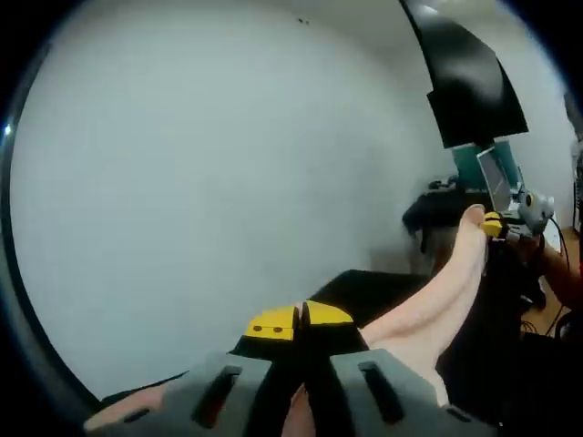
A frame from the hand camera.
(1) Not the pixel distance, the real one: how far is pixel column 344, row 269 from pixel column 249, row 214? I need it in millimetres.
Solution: Around 474 mm.
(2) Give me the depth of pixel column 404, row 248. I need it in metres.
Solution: The camera is 1.112 m from pixel column 404, row 248.
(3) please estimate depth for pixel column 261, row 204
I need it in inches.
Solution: 23.5 in from the camera.
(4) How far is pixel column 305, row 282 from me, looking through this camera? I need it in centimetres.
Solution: Roughly 67.4 cm from the viewpoint.
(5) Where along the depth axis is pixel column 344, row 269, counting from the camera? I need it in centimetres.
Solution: 79.2 cm.
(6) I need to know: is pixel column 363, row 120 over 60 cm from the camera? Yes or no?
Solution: Yes
